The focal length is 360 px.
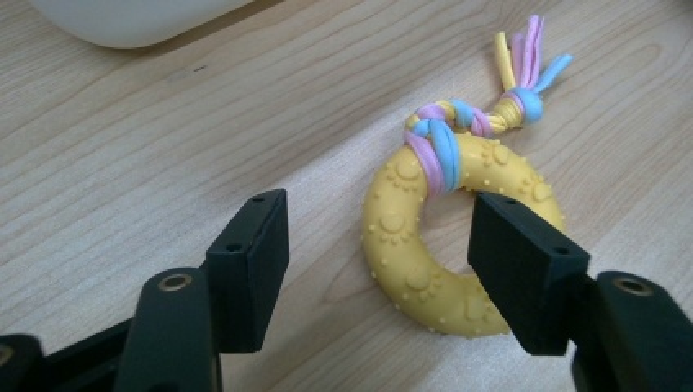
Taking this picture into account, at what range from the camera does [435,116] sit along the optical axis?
12.7 cm

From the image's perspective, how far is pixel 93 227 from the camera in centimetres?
12.2

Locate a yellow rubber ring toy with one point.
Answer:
(409, 245)

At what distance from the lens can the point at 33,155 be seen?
0.13 meters

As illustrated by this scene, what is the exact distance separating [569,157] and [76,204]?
0.19m

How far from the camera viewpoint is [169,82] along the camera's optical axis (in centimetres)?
14.4

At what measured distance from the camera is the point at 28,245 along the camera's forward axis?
0.387 feet

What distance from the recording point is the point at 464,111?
0.440ft

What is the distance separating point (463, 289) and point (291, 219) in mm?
62

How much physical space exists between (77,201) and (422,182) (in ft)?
0.40

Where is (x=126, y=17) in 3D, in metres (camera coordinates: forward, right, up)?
(0.124, -0.077, 0.063)

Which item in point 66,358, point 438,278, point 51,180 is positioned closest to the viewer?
point 66,358

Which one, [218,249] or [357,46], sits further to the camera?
[357,46]

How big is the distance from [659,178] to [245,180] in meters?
0.17

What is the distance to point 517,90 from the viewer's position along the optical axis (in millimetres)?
143

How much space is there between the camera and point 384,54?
0.517ft

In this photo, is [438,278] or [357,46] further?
[357,46]

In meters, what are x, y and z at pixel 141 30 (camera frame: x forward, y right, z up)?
(0.131, -0.076, 0.062)
